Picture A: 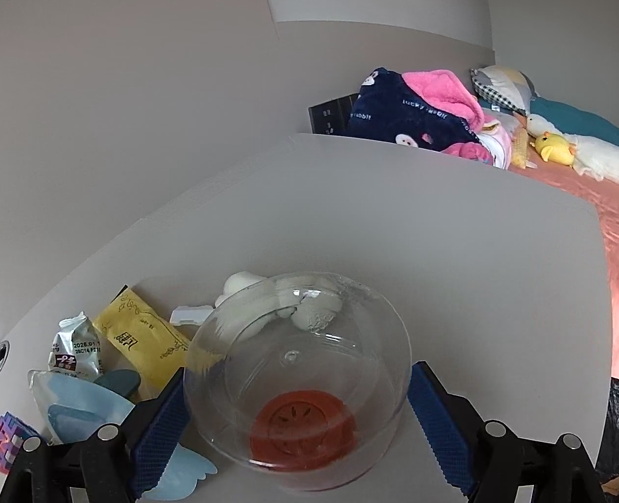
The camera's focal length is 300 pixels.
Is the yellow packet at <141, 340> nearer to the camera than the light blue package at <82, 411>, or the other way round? That would be the light blue package.
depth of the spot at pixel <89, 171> I'd estimate 28.4 cm.
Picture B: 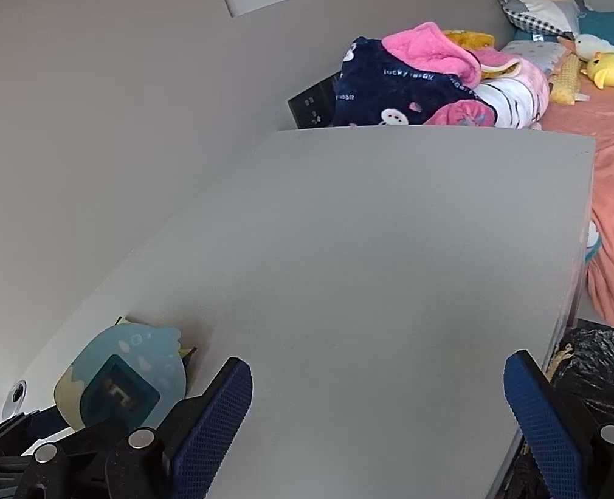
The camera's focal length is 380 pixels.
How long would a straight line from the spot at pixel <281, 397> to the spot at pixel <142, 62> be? They're about 47.1 cm apart.
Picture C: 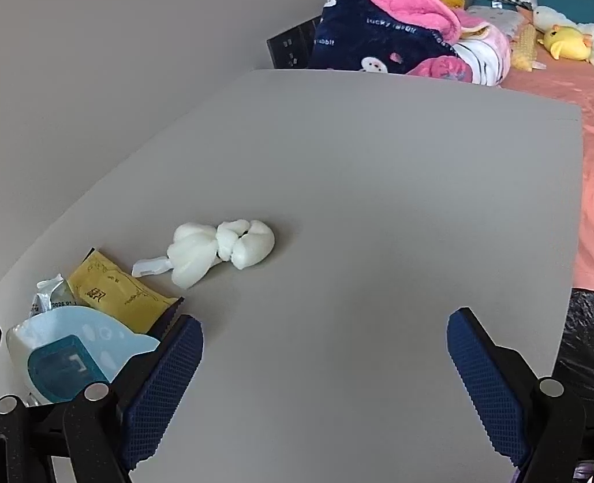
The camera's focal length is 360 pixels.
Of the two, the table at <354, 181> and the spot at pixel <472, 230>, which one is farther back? Farther: the table at <354, 181>
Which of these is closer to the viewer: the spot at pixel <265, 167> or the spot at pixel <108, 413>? The spot at pixel <108, 413> is closer to the camera.
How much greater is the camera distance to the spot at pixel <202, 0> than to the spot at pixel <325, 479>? Looks like 28.8 cm.
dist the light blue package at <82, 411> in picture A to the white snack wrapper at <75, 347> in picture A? It comes to 9.8 cm.
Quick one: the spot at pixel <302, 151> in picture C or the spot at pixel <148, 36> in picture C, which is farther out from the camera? My answer is the spot at pixel <148, 36> in picture C.
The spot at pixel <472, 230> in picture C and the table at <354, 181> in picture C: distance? Approximately 10.3 cm.
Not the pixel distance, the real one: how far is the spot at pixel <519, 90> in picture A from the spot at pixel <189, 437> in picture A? Estimated: 199.4 cm.
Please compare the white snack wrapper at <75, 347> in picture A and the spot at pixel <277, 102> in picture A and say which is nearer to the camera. Going with the white snack wrapper at <75, 347> in picture A.
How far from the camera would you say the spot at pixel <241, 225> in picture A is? Close to 28.9 cm.
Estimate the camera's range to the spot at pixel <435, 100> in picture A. 48.6 cm.
